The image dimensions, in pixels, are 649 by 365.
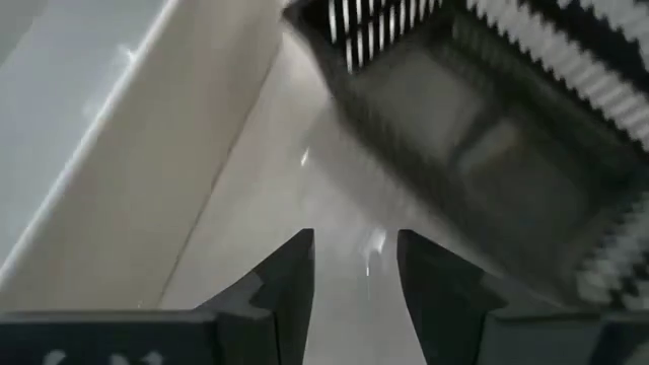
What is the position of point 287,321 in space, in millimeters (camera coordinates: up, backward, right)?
(-28, -67, -8)

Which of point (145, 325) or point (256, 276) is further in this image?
point (256, 276)

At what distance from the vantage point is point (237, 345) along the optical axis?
0.134ft

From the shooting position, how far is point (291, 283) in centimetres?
7.0

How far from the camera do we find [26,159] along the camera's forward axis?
14.6 centimetres

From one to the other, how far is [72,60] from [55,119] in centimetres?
3.2

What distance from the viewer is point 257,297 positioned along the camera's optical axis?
6.3 centimetres

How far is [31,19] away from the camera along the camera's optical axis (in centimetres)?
16.8

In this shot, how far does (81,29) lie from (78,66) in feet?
0.07

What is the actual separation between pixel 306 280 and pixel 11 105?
0.17 meters

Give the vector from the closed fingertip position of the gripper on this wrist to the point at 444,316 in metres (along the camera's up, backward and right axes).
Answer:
(-0.010, 0.037, 0.016)

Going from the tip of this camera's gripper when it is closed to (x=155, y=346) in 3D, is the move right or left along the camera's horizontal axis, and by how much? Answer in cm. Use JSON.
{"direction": "left", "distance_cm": 2.9}

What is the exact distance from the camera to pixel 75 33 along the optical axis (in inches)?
6.52

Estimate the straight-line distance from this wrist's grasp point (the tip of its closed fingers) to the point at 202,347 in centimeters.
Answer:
7.7

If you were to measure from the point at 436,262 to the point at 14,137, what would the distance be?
7.41 inches

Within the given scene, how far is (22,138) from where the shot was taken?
0.489 feet

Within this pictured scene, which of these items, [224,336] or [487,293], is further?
[487,293]

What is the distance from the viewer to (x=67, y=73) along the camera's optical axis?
15.9cm

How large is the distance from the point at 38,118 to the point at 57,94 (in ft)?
0.05

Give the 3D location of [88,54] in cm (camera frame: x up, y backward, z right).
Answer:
(6.6, -16.3, -12.0)

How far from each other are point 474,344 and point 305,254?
0.04 metres

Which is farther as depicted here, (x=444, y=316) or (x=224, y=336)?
(x=444, y=316)

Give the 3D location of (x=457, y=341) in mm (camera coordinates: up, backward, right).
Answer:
(-32, -67, 27)

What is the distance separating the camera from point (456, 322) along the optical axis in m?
0.07
